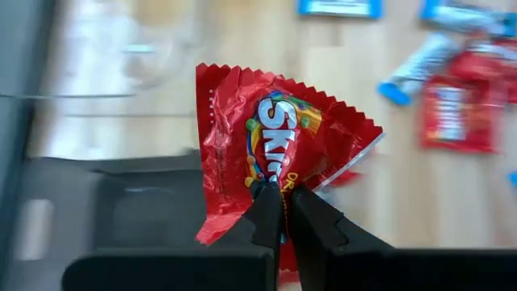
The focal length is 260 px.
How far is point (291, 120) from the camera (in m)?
0.109
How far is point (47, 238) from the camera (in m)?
0.269
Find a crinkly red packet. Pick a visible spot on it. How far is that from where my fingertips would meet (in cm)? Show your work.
Where the fingertips would meet: at (285, 193), depth ~ 11.0 cm
Crinkly red packet: at (462, 106), depth ~ 26.7 cm
Ahead = object depth - fingertip depth = 26.7 - 11.0 = 15.7 cm
Right of the fingertips ~ 19.8 cm
Down from the fingertips ~ -6.2 cm
Straight-line distance = sqrt(ahead**2 + right**2 + down**2) = sqrt(15.7**2 + 19.8**2 + (-6.2)**2) = 26.0 cm
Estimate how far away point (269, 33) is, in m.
0.324
